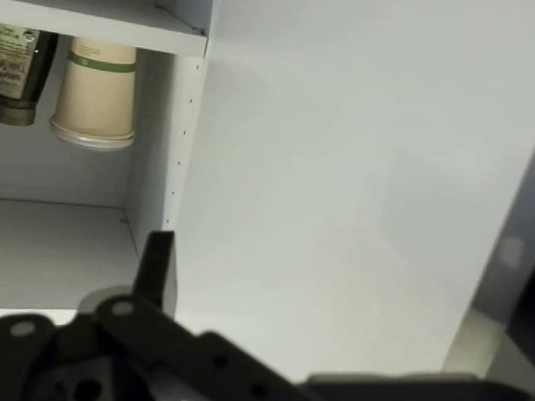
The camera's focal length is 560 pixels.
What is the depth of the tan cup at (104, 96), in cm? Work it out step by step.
True span ≈ 7.2 cm
Edges: (61, 89), (133, 101)
Span in the image = √((133 − 61)² + (101 − 89)²) = 73 px
Depth = focal length × true span ÷ span in the image = 560 × 7.2 ÷ 73 = 55.2 cm
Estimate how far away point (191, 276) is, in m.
0.49
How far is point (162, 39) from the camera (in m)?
0.48
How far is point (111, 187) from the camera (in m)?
0.79
